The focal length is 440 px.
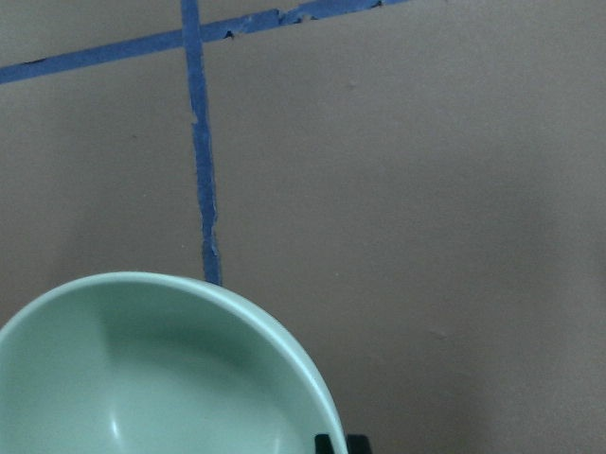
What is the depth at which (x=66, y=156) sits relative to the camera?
242 mm

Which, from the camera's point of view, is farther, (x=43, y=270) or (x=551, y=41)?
(x=43, y=270)

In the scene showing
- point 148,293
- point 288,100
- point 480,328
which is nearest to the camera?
point 148,293

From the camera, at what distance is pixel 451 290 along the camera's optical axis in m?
0.20

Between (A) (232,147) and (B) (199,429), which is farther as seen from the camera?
(A) (232,147)

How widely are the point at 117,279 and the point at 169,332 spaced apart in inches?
1.27

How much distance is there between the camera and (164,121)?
9.16 inches

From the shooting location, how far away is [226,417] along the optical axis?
7.51 inches

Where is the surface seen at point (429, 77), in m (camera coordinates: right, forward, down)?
(0.060, 0.209, -0.071)

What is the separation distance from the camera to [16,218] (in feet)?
0.81

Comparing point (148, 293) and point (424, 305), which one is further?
point (424, 305)

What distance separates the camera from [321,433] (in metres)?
0.17

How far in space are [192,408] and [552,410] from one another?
0.16 meters

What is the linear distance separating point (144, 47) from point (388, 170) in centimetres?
14.7

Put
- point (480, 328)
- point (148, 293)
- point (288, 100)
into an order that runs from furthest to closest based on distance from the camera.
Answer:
point (288, 100), point (480, 328), point (148, 293)

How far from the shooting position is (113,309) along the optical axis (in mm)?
182

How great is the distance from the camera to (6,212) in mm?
247

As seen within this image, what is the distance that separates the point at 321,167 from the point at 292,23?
0.250 feet

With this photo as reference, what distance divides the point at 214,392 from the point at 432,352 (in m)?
0.10

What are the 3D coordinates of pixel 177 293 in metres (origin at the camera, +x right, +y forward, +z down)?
(-0.052, 0.179, 0.028)

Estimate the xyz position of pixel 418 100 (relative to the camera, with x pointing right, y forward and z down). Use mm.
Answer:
(55, 210, -60)

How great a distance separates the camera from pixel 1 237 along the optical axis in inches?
9.72

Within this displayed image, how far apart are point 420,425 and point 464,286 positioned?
6.8 centimetres
